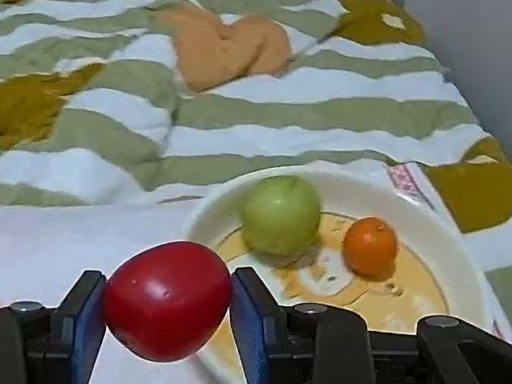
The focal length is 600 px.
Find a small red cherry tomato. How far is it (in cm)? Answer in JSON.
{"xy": [167, 297], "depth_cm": 13.7}
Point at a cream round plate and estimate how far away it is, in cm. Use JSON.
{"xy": [435, 279], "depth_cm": 37.0}
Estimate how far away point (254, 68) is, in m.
0.935
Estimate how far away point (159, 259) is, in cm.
14.4
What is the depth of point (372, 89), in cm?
89.7
